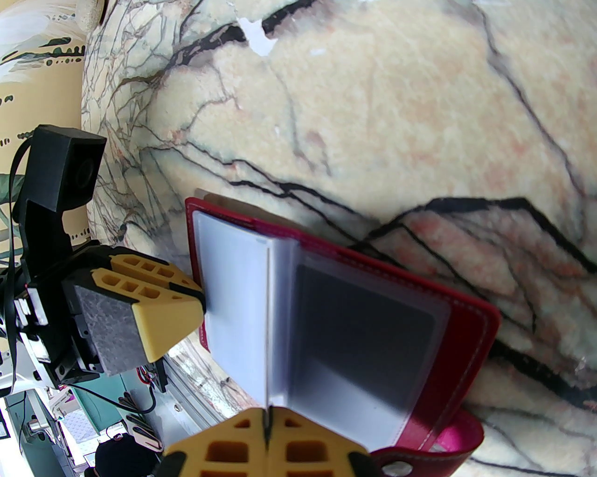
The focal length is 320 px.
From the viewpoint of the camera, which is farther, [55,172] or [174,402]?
[174,402]

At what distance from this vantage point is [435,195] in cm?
7.7

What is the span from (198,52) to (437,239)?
0.149 metres

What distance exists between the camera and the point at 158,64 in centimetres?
18.1

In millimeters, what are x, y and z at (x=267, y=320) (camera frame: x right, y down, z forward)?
(-1, 33, 130)

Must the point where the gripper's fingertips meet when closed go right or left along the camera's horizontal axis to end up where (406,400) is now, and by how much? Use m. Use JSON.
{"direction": "right", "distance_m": 0.043}

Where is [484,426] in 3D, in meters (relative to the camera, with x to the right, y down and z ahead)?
(0.073, 0.063, 0.070)

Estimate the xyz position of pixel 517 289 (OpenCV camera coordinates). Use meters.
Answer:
(0.066, 0.013, 0.062)

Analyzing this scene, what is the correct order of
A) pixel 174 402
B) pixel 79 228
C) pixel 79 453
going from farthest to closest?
pixel 79 453 > pixel 79 228 > pixel 174 402

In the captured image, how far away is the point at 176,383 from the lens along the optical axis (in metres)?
0.306

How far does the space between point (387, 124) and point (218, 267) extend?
4.06 inches

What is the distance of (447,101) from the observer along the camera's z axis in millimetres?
66

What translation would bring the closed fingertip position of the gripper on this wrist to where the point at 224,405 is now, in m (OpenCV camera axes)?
(-0.037, 0.080, 0.128)

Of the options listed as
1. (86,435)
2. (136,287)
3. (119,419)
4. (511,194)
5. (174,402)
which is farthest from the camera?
(86,435)

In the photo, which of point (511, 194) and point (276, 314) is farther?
point (276, 314)

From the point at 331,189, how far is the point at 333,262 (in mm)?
25

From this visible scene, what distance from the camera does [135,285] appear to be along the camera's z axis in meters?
0.156

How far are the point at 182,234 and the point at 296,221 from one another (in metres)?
0.103

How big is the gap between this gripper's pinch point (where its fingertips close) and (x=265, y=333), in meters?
0.045

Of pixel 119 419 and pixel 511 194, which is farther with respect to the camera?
pixel 119 419

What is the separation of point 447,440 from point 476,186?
0.083 metres

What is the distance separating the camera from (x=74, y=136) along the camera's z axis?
0.426 feet

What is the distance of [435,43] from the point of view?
6.2 cm

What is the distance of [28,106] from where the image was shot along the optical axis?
0.413 m

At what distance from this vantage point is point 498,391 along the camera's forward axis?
6.7 centimetres

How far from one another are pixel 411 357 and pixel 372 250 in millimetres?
37

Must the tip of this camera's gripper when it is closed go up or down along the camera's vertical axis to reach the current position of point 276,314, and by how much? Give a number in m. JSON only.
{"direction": "up", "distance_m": 0.020}
